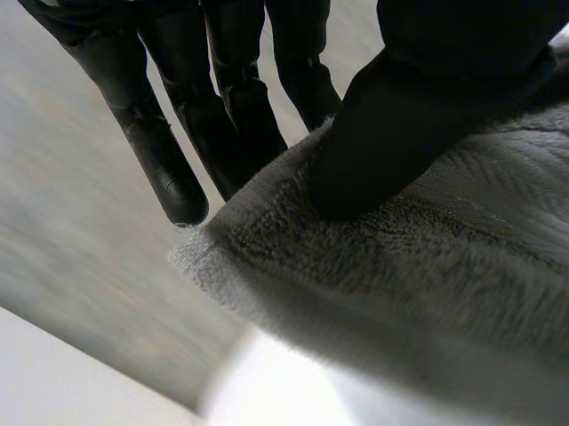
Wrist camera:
the point at x=27, y=337 camera depth = 46.3 centimeters
depth of the point at x=67, y=66 = 48.4 centimeters
the point at x=178, y=343 depth from viewpoint = 55.7 centimeters
estimated depth of the point at x=38, y=164 = 48.4 centimeters
estimated depth of the point at x=155, y=351 = 54.8 centimeters
the point at x=343, y=19 distance from viewpoint = 58.9 centimeters
the point at x=67, y=66 ↔ the point at x=79, y=109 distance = 6.1 centimeters
depth reading for the point at x=79, y=109 = 49.2 centimeters
